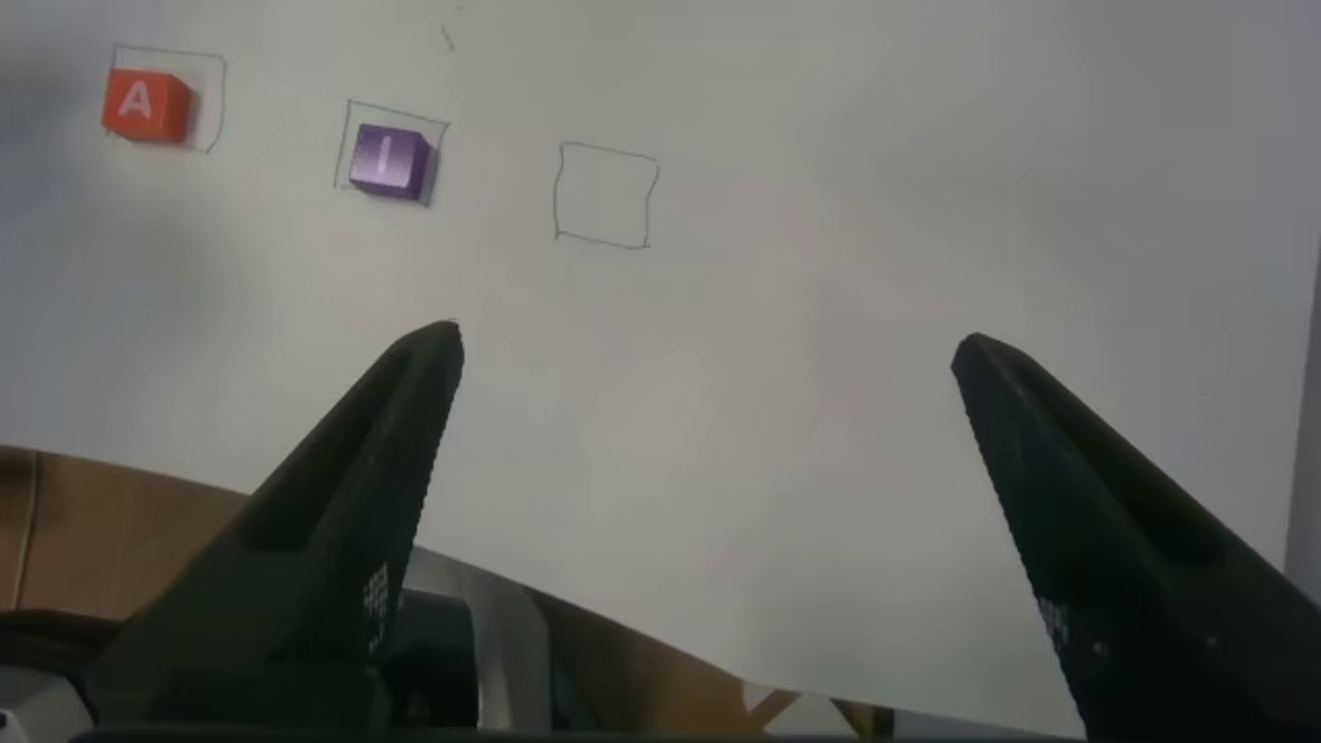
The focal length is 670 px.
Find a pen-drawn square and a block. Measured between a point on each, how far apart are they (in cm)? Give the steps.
Pen-drawn square: at (607, 178), depth ≈ 33.7 cm
Block: at (149, 95), depth ≈ 32.0 cm
Difference across the image ≈ 22.3 cm
Depth difference = 33.7 - 32.0 = 1.7 cm
Total distance = √(difference across the image² + depth difference²) = √(22.3² + 1.7²) = 22.4 cm
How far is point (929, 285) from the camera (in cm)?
33.6
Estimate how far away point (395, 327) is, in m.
0.331
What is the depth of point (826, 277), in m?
0.335
